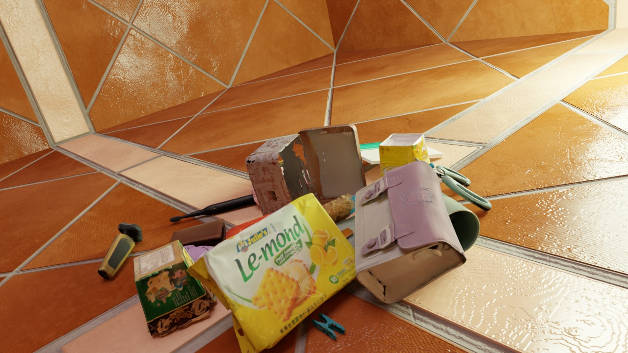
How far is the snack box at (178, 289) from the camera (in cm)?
73.6
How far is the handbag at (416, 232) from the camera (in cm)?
69.0
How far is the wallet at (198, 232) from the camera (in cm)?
96.6
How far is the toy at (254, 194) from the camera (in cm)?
108.2
